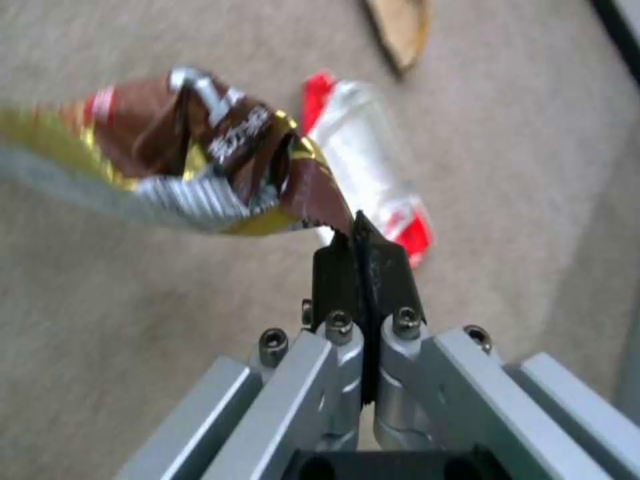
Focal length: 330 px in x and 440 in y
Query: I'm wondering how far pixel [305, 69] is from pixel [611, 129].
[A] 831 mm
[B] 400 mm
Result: A
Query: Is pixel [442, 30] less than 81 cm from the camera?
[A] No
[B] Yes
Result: B
